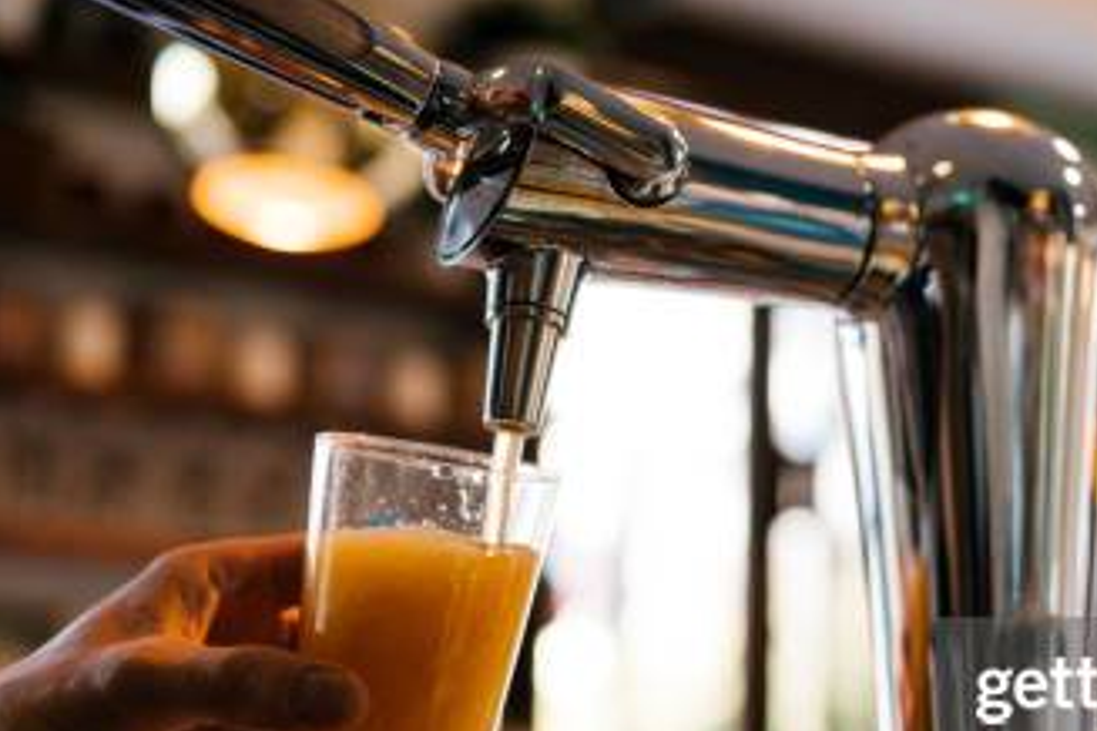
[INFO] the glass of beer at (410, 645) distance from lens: 91.4 cm
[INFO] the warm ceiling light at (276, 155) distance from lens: 285.1 cm
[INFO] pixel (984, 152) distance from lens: 88.8 cm
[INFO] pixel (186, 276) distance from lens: 367.9 cm
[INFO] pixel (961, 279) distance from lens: 88.2 cm
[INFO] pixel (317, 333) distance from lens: 380.3 cm
